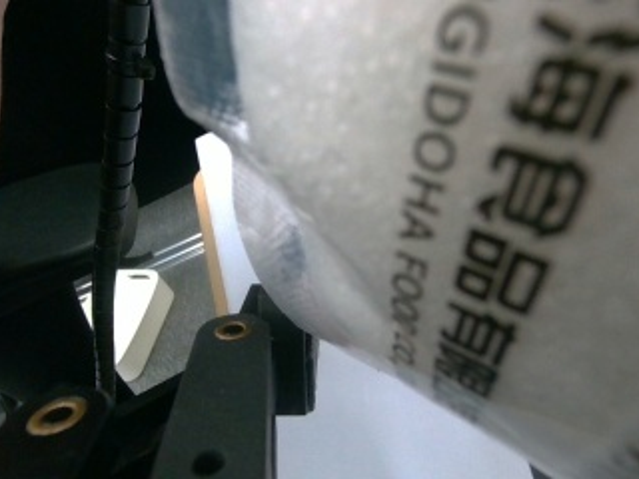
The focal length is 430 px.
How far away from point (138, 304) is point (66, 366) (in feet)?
2.881

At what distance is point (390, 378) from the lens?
0.202 meters

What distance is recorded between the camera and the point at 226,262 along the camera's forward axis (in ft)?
0.925

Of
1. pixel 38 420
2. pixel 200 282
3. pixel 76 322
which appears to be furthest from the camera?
pixel 200 282

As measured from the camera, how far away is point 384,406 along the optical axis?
19.5 cm

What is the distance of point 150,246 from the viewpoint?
51.28 inches

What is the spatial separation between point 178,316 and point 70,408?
44.77 inches

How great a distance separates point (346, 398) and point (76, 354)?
0.174 m

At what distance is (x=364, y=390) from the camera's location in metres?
0.202

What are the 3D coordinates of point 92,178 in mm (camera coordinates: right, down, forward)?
(-133, -36, 263)

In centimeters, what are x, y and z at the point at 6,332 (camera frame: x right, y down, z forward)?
(-16.0, 4.8, 23.0)

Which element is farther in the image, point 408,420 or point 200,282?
point 200,282

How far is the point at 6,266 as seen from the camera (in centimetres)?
20.9

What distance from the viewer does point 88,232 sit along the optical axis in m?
0.227

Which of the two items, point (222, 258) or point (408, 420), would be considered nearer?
point (408, 420)

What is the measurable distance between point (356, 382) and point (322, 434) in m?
0.028

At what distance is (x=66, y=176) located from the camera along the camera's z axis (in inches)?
10.42
